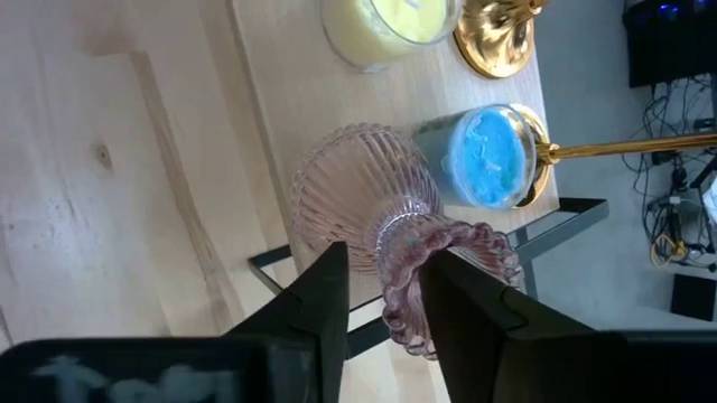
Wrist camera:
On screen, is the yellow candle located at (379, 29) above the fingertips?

yes

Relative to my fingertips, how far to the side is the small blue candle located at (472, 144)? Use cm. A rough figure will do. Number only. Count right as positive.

5

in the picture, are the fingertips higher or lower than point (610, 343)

higher

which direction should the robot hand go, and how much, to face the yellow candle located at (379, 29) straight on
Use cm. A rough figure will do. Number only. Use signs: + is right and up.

0, 7

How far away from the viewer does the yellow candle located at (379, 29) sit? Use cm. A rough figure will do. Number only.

15

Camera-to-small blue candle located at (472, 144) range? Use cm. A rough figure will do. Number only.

18

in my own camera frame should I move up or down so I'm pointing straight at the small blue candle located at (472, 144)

up

